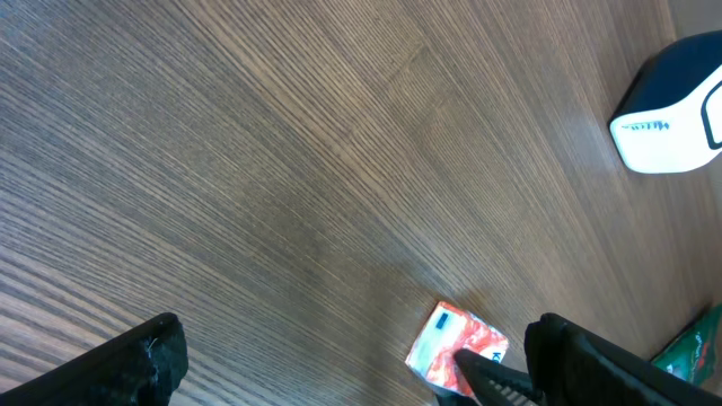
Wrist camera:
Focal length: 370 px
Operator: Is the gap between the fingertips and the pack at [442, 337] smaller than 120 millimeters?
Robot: No
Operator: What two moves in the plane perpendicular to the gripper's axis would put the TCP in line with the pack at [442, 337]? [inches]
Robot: Right 2.4 inches, then down 5.4 inches
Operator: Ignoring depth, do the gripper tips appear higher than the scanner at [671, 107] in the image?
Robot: No
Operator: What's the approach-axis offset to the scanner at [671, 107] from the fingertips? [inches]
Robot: 9.7 inches
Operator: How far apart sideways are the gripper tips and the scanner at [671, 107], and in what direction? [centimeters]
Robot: Right 26.6 centimeters
